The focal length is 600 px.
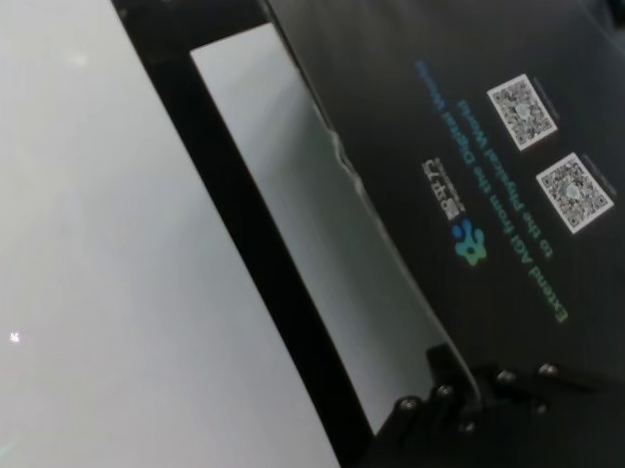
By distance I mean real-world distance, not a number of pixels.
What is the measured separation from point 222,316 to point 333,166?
6.5 cm

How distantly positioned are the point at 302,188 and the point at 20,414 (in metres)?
0.104

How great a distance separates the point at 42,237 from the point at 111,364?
39 millimetres

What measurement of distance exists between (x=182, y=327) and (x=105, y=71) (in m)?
0.079

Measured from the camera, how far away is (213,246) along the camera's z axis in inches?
7.15

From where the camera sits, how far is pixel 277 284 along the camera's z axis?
18.7 cm

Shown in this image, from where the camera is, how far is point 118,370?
166mm

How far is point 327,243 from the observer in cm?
19.8

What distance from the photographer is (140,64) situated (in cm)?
18.3

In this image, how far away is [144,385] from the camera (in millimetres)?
168

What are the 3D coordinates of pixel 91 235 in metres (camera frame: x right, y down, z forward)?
(-0.062, 0.001, 0.170)

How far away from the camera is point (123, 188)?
0.175 metres

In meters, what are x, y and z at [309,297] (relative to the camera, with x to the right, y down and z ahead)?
(-0.001, 0.020, 0.191)

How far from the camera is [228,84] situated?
193 millimetres

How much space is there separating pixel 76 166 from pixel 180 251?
0.122 ft

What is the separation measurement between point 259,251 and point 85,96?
0.067 m

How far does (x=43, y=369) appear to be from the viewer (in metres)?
0.159

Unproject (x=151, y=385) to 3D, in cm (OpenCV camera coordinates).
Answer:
(-4.5, 4.2, 16.8)
